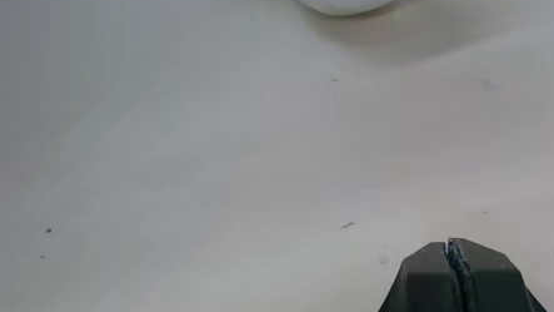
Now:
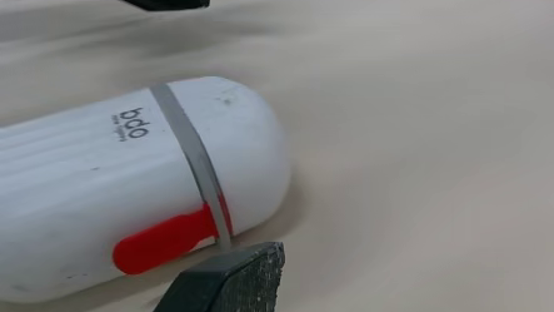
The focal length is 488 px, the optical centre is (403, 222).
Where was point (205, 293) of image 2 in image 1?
on the gripper
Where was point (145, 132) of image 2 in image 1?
out of view
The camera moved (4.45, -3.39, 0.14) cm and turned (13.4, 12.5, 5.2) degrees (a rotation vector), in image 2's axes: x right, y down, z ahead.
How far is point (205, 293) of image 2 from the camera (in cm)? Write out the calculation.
Match in image 1: it moves with the camera, so can't triangulate
Estimated depth ~ 6.9 cm
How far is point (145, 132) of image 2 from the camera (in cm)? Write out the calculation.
Match in image 1: out of view, so can't triangulate
Estimated depth ~ 15.5 cm
